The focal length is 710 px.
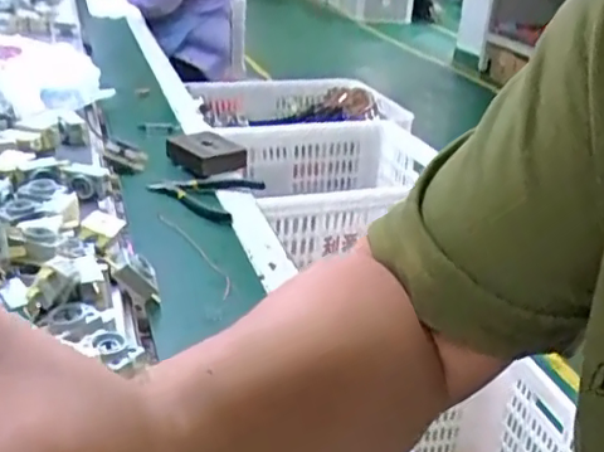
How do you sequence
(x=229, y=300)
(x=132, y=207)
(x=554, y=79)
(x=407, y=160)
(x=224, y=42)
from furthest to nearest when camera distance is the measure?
(x=224, y=42) → (x=407, y=160) → (x=132, y=207) → (x=229, y=300) → (x=554, y=79)

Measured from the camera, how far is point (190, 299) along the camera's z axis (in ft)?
1.91

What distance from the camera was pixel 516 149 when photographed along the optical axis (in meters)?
0.30

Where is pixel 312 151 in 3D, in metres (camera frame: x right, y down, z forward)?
(0.023, -0.157, 1.511)

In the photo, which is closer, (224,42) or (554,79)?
(554,79)

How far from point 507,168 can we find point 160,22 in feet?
6.40

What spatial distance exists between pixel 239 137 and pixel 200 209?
69.8 centimetres

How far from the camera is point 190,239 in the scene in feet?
2.19

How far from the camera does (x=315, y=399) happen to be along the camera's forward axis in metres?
0.24

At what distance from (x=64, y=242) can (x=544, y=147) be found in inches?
14.16

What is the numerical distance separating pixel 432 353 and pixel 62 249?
31.0cm

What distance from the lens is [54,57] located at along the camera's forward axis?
3.546 feet

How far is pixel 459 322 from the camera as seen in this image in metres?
0.32

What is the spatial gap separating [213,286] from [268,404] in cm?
39.9

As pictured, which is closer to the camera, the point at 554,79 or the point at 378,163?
the point at 554,79

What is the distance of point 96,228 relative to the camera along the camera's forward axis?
566mm

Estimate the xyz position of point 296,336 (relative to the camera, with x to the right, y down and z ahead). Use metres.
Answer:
(-0.002, 0.039, 0.248)

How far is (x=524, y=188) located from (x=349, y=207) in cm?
88.0

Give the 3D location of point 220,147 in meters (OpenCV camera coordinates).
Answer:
(-0.098, -0.094, 0.865)

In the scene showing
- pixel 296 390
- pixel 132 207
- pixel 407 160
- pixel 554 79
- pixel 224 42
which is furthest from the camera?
pixel 224 42

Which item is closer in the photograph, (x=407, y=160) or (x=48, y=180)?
(x=48, y=180)

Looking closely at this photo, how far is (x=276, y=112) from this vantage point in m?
1.81

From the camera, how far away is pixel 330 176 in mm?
1533
